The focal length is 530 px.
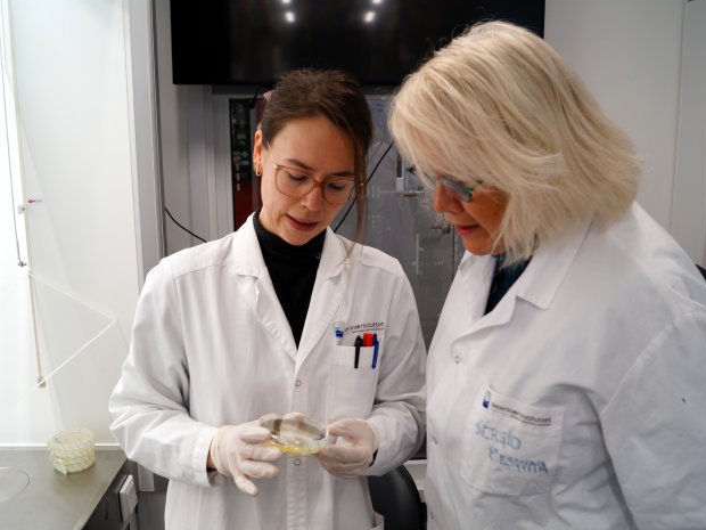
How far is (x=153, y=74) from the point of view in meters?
1.72

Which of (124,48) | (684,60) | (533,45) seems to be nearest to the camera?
(533,45)

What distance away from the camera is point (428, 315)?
2.44m

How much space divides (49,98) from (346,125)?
1.17 meters

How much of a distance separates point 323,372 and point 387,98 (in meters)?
1.56

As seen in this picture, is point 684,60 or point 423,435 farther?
point 684,60

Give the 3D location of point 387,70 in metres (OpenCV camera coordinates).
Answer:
(0.14, -0.79, 2.16)

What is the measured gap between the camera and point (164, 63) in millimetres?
2157

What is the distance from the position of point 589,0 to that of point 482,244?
5.95 feet

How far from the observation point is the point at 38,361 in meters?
1.66

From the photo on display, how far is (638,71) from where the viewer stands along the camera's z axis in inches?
88.5

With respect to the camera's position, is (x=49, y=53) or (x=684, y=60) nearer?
(x=49, y=53)

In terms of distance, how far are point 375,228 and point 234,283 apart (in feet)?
4.25

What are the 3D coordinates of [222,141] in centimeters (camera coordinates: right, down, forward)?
(-57, -54, 238)

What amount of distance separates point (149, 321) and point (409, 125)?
0.65 meters

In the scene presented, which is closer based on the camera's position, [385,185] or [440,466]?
[440,466]

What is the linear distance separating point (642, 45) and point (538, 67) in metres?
1.84

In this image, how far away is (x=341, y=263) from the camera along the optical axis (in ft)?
3.98

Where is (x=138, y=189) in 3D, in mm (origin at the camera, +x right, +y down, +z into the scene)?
(-681, -239, 1740)

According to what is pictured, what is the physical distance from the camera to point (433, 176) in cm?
90

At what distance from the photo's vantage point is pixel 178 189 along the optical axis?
91.1 inches

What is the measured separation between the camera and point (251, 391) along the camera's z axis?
111 centimetres

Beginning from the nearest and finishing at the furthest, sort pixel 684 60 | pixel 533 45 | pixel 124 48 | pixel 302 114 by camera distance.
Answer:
pixel 533 45
pixel 302 114
pixel 124 48
pixel 684 60
